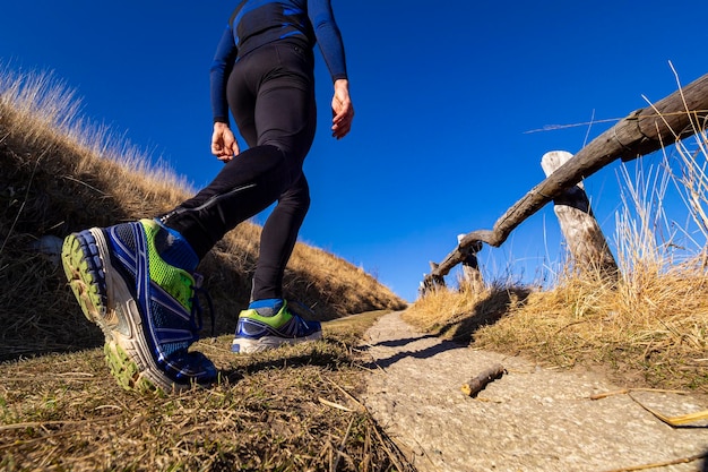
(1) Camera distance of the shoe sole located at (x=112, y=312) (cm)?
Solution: 62.1cm
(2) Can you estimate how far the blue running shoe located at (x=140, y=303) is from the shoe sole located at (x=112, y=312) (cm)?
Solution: 3.8cm
